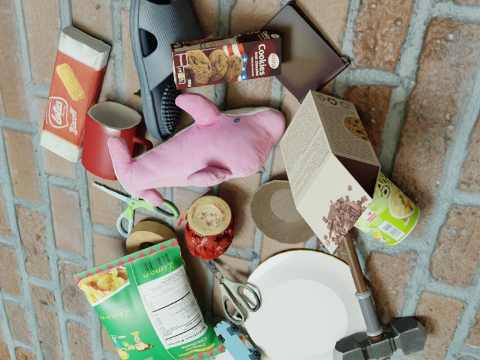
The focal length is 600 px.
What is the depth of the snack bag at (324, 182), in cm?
77.2
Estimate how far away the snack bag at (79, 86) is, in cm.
97.7
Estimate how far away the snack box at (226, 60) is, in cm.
78.8
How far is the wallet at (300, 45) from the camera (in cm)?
81.1
